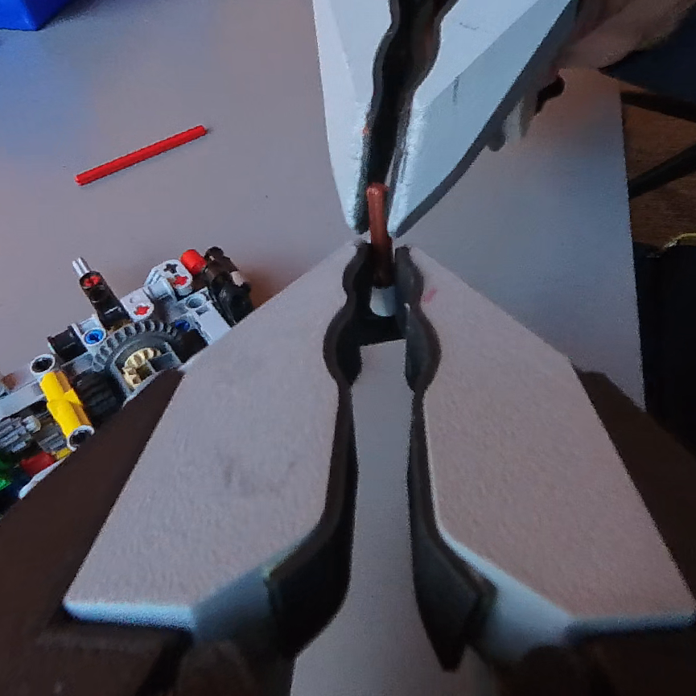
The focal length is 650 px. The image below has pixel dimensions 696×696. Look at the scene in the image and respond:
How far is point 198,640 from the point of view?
66 mm

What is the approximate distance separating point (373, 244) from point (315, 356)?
44mm

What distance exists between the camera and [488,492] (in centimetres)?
7.7

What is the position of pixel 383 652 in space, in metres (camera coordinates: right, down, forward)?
(0.010, 0.076, 0.168)

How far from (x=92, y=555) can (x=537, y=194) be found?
0.780 feet

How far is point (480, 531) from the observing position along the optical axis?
0.072 m

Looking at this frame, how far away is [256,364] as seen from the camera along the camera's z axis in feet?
0.320

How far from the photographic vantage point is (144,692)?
0.202 feet

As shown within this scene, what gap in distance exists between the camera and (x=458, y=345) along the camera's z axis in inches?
3.92

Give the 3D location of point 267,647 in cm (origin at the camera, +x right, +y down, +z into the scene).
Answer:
(-0.8, 3.2, 7.4)

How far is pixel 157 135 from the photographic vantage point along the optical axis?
0.318 meters

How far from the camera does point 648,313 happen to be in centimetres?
34.4

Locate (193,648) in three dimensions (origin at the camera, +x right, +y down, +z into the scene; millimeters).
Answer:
(-15, 29, 65)

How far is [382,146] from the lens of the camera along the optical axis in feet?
0.454
